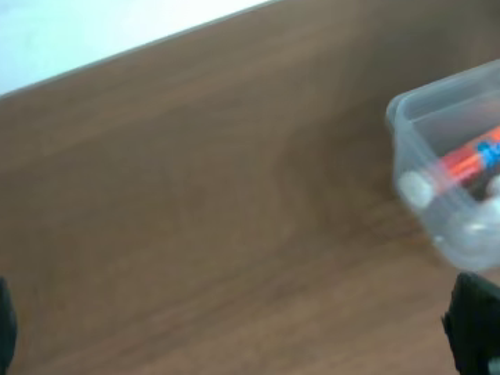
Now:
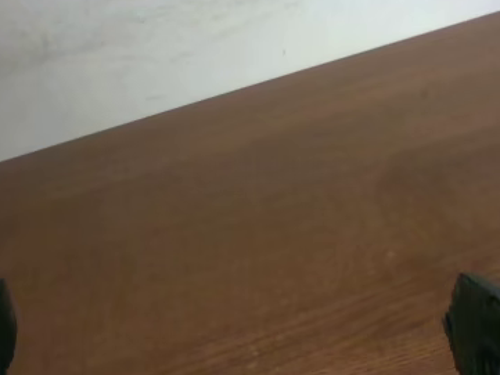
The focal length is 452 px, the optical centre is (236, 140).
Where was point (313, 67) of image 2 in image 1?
[220, 17]
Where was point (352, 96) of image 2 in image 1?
[256, 59]
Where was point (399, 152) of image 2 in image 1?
[295, 128]
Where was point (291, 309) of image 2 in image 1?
[214, 281]
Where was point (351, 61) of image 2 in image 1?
[255, 13]
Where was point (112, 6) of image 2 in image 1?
out of view
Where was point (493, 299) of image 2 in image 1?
on the gripper
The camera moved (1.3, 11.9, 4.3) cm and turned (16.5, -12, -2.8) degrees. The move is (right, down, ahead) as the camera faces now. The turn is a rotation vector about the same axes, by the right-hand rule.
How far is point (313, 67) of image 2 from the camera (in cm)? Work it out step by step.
Match in image 1: (220, 17)
Lens distortion: small
With the camera's turn undone = (220, 17) rotated by (-16.5, 12, 2.8) degrees = (318, 151)
Shift in y = 151 - 67 = 84 px
Pixels from centre = 151 - 140 = 11 px
Depth = (focal length * move down - pixels from centre * move ahead) / shift = (452 * 11.9 - 11 * 4.3) / 84 = (5378.8 - 47.3) / 84 = 5331.5 / 84 = 63.5 cm
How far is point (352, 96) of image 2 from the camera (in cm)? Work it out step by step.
Match in image 1: (256, 59)
Lens distortion: small
With the camera's turn undone = (256, 59) rotated by (-16.5, 12, 2.8) degrees = (354, 194)
Shift in y = 194 - 96 = 98 px
Pixels from centre = 194 - 140 = 54 px
Depth = (focal length * move down - pixels from centre * move ahead) / shift = (452 * 11.9 - 54 * 4.3) / 98 = (5378.8 - 232.2) / 98 = 5146.6 / 98 = 52.5 cm
